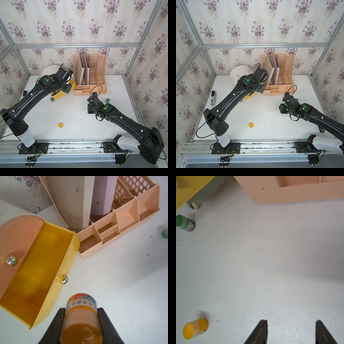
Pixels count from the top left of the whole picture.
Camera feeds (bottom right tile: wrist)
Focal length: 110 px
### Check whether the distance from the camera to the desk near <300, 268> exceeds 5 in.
Yes

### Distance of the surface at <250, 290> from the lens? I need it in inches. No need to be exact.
About 11 in

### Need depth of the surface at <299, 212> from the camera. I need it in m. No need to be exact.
About 0.25 m

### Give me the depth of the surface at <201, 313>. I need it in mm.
About 326 mm

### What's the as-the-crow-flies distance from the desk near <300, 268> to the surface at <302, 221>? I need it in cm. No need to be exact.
About 10 cm

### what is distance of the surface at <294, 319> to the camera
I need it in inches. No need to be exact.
About 8 in

